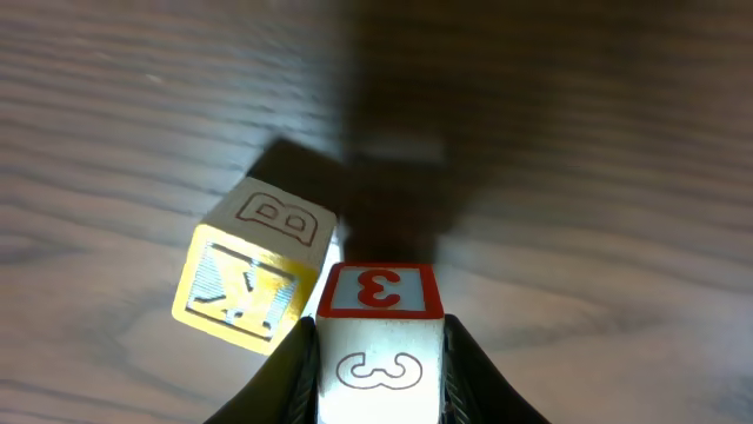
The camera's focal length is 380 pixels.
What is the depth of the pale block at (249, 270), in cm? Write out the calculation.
Actual size: about 4.1 cm
Edge pixels: (221, 337), (283, 192)
Apparent size = sqrt((283 - 221)^2 + (337 - 192)^2) = 158 px
Depth = focal length * actual size / apparent size = 380 * 4.1 / 158 = 9.9 cm
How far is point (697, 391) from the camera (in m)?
0.138
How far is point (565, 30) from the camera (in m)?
0.092
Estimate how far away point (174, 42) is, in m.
0.097
